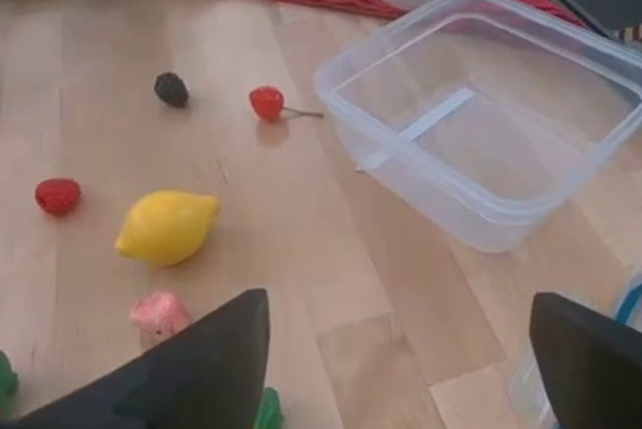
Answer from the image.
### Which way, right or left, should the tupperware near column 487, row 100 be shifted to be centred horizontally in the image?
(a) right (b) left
(b) left

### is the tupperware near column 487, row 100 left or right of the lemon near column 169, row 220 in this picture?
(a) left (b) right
(b) right

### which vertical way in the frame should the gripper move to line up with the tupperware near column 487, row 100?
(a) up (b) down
(a) up

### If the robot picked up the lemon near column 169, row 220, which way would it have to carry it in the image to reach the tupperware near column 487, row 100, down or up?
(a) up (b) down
(a) up

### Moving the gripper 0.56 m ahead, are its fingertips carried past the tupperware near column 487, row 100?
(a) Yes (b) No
(a) Yes

